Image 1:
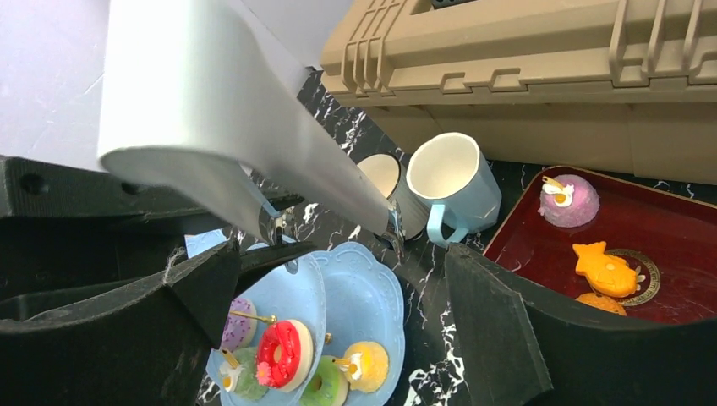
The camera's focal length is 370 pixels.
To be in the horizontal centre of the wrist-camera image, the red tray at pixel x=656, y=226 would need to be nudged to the left.
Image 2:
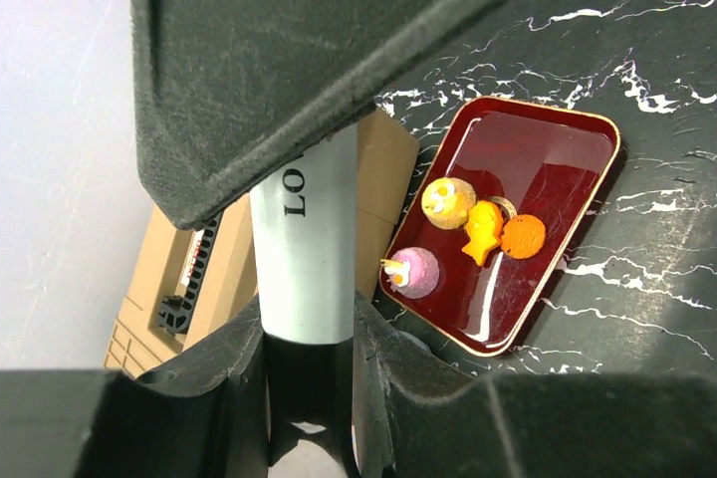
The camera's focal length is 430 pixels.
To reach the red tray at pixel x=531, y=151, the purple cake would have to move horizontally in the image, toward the right.
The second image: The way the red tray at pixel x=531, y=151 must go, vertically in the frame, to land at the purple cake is down.
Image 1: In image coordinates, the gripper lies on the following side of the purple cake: left.
